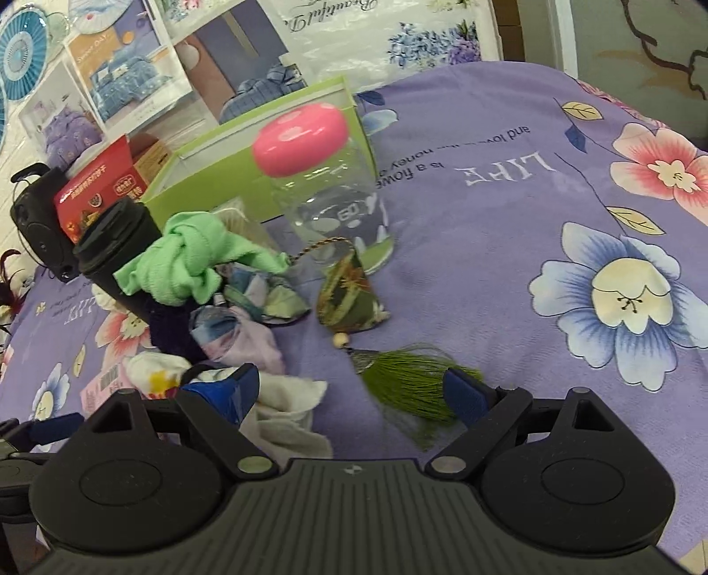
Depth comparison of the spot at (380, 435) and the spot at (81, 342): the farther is the spot at (81, 342).
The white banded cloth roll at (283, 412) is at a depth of 16 cm.
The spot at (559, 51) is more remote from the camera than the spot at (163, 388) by 23 cm.
